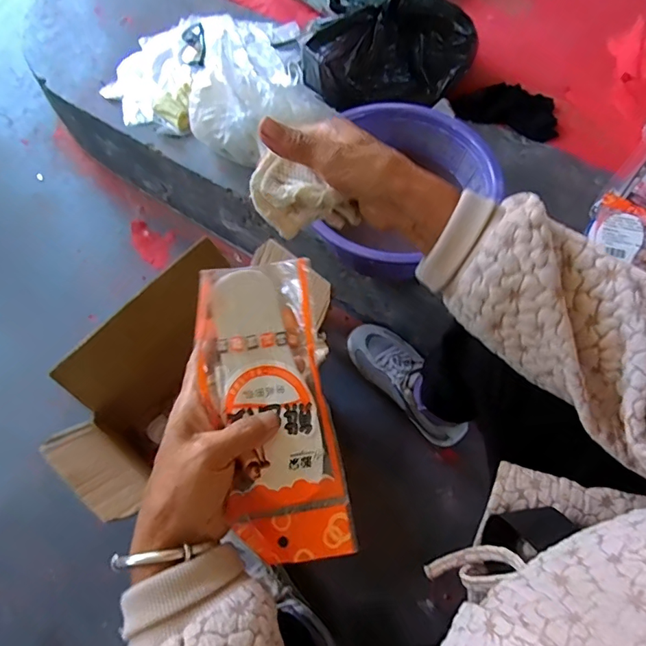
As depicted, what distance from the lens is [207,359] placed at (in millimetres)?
314

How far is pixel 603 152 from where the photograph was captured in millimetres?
840

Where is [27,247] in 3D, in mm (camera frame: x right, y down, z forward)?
(-641, -163, 989)

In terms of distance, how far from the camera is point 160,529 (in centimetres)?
26.4

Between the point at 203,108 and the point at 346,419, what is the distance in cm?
56.5

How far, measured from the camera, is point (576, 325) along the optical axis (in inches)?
11.77

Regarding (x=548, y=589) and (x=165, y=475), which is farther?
(x=165, y=475)

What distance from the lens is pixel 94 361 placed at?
584 millimetres

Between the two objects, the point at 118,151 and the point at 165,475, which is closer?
the point at 165,475

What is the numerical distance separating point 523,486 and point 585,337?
118 mm

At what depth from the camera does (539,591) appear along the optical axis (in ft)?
0.70

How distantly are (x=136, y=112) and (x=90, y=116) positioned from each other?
0.320 ft

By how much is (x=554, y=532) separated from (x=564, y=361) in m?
0.11

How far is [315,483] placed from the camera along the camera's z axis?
1.006ft

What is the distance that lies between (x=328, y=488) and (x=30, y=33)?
3.990ft

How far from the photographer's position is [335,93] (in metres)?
0.80

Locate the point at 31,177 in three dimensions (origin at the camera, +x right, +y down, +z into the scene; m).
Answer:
(-0.677, -0.338, 1.059)

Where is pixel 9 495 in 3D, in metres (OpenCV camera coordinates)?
(-0.505, 0.278, 0.737)

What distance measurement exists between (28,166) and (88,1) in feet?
1.31

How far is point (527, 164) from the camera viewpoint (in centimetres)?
79.8

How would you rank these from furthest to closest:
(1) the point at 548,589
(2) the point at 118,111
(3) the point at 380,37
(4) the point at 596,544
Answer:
(2) the point at 118,111 → (3) the point at 380,37 → (4) the point at 596,544 → (1) the point at 548,589

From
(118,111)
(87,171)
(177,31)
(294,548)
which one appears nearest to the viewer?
(294,548)

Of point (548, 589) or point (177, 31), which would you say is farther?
point (177, 31)
